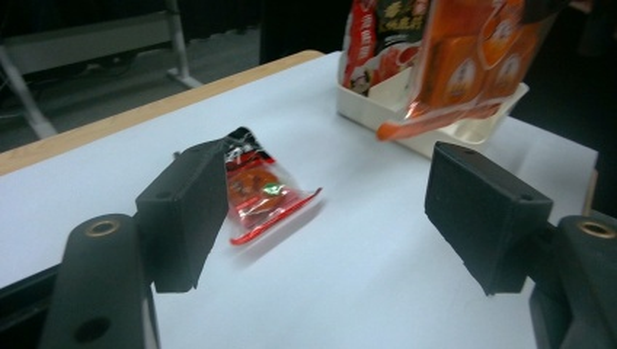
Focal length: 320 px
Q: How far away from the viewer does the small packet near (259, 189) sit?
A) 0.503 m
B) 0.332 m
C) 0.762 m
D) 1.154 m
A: B
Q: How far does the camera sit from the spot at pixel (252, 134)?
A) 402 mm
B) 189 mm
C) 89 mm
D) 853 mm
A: A
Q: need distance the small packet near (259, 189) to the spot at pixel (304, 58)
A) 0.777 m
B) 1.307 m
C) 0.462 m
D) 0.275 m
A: C
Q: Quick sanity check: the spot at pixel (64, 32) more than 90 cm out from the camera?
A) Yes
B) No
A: A
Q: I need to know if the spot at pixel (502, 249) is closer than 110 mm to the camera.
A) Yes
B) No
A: A
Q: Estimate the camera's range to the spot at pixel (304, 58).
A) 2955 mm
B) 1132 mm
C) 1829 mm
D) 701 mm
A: D
